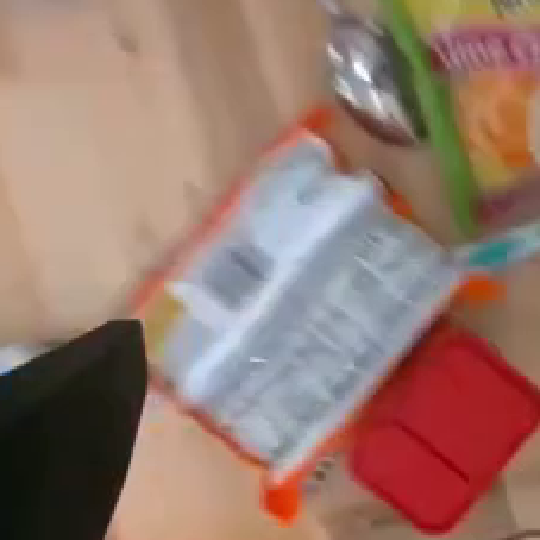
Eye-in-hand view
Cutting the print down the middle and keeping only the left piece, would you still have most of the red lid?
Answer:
no
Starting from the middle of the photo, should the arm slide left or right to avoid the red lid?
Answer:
left
